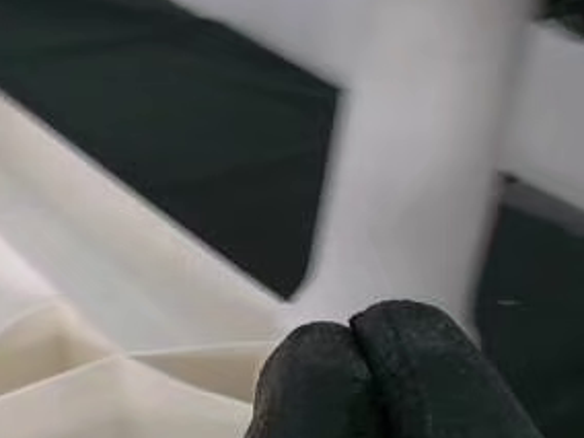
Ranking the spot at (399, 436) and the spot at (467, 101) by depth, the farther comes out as the spot at (467, 101).
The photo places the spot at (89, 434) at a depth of 9 in.
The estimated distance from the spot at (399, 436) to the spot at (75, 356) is 7 in.
